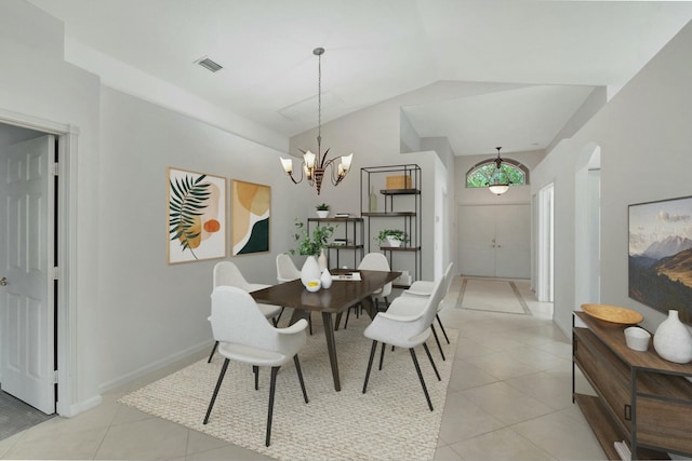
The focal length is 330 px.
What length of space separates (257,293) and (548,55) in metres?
3.68

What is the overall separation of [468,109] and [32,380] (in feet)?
20.3

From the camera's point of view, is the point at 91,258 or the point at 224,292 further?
the point at 91,258

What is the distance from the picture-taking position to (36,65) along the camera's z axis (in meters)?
2.10

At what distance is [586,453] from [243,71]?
14.2ft

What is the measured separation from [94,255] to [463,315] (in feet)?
14.7

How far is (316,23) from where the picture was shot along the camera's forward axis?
3.13 meters

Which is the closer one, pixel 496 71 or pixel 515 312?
pixel 496 71

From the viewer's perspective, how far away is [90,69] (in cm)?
282

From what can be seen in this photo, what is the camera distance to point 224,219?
387 centimetres

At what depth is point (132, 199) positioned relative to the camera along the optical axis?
2869mm

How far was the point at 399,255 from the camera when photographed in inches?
204

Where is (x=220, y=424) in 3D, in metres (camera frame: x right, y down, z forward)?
(-0.83, 1.29, 2.17)

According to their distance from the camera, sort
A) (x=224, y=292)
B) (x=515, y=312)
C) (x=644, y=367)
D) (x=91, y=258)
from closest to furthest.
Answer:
(x=644, y=367) → (x=224, y=292) → (x=91, y=258) → (x=515, y=312)

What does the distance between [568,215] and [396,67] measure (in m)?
2.83

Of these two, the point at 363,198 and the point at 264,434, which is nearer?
the point at 264,434

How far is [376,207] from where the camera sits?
528 centimetres

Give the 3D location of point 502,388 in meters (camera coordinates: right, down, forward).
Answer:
(1.28, 1.29, 2.68)

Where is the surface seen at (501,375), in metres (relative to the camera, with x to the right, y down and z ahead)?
(1.38, 1.29, 2.91)

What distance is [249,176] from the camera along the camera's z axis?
14.0 ft

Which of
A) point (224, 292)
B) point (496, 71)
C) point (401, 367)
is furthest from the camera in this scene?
point (496, 71)

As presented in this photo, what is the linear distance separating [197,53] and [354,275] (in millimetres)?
2774

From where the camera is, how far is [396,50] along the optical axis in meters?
3.90
